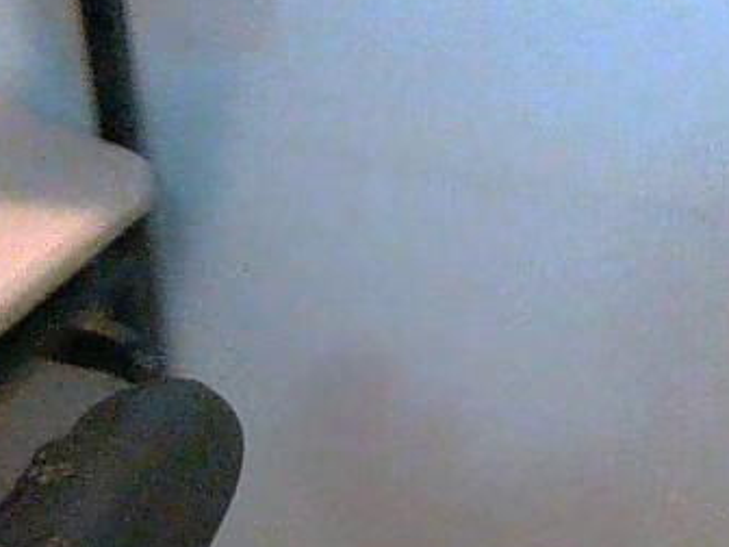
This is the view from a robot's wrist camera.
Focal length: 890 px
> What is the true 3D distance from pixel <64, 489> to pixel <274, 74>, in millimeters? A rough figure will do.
492
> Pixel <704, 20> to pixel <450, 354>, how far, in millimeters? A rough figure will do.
264
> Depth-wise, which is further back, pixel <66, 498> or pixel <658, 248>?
pixel <658, 248>
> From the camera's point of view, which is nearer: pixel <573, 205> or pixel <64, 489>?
pixel <64, 489>
